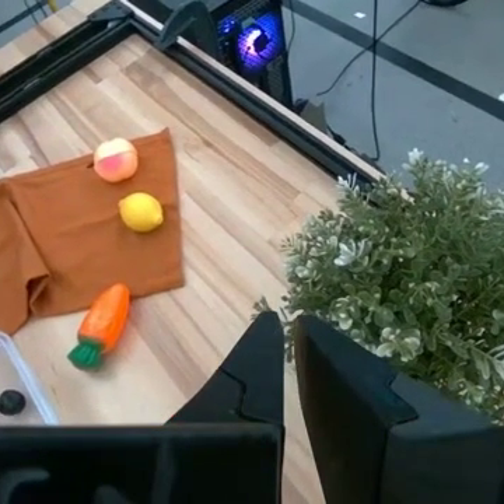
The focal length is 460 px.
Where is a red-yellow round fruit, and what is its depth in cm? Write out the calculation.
Position in the image: (115, 153)
Edges: (94, 161), (137, 161)
Span in pixels = 137 − 94 = 43 px
Physical span ≈ 5.1 cm
Depth = focal length × physical span ÷ span in pixels = 460 × 5.1 ÷ 43 = 54.6 cm
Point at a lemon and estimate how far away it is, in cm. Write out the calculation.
Position in the image: (140, 205)
Edges: (119, 212), (161, 212)
Span in pixels = 161 − 119 = 42 px
Physical span ≈ 4.8 cm
Depth = focal length × physical span ÷ span in pixels = 460 × 4.8 ÷ 42 = 52.6 cm
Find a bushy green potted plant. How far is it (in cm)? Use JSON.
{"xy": [429, 268], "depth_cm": 24.3}
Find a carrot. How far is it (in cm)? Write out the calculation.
Position in the image: (102, 324)
Edges: (81, 368), (123, 285)
Span in pixels = √((123 − 81)² + (368 − 285)²) = 93 px
Physical span ≈ 9.1 cm
Depth = focal length × physical span ÷ span in pixels = 460 × 9.1 ÷ 93 = 45.0 cm
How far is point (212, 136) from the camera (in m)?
0.59
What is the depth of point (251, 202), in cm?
52.8
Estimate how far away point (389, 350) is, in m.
0.21
